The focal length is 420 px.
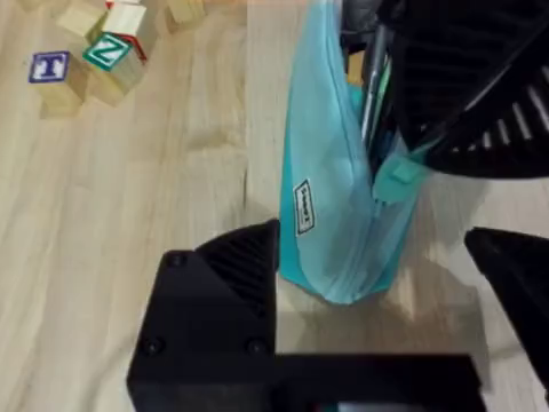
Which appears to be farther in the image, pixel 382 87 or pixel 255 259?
pixel 382 87

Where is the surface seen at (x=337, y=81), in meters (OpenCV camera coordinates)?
(0.034, -0.066, 0.221)

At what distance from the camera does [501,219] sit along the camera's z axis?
29.4 centimetres

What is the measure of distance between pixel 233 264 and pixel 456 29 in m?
0.111

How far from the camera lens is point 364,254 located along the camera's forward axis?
22.1 cm

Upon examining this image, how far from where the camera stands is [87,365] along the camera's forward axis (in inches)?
10.75

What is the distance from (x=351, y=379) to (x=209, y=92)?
28.7cm

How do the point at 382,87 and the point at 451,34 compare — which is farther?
the point at 382,87

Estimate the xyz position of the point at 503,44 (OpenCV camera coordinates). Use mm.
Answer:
(65, -45, 117)

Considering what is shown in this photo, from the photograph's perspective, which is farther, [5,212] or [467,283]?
[5,212]

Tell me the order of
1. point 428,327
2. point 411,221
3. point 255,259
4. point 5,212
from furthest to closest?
point 5,212 > point 411,221 > point 428,327 > point 255,259

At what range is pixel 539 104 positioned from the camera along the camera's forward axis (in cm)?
12.9

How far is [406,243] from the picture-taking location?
29.1 cm

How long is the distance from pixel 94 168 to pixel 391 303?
0.242 metres

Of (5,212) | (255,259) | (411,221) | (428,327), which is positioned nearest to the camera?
(255,259)

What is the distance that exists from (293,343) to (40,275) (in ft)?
0.605

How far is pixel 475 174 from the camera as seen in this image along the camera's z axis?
15.2 cm

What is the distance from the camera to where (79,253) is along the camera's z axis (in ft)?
0.988

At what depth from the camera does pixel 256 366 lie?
0.363 feet

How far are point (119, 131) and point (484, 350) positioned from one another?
1.013ft

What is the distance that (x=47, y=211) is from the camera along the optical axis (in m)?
0.315

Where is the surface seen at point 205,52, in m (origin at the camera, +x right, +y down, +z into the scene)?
(-0.059, -0.132, 0.360)

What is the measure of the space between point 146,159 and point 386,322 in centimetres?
21.3
